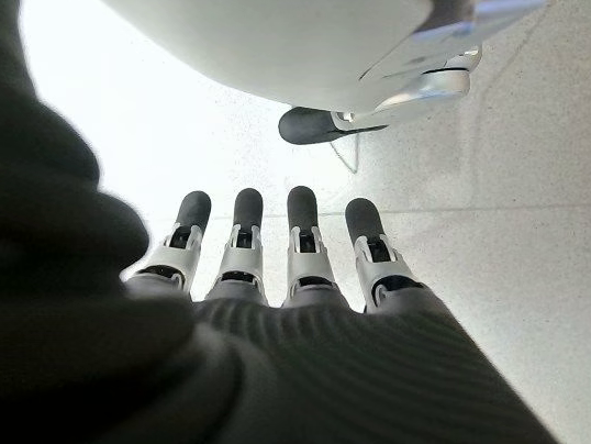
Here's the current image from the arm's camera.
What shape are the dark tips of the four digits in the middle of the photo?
Elongated with rounded ends
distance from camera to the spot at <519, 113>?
55.5 centimeters
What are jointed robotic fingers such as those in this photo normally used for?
They are normally used for grasping and handling objects.
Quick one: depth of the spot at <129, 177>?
60.8 centimeters
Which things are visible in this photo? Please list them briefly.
Robotic fingers, white robot parts, pale floor
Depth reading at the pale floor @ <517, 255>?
60.0 centimeters
